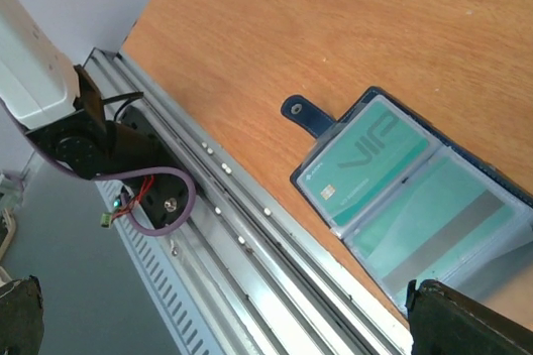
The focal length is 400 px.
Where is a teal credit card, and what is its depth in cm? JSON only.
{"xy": [380, 143], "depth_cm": 28.6}
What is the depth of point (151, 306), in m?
0.41
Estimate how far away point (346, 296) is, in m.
0.29
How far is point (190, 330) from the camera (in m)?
0.36
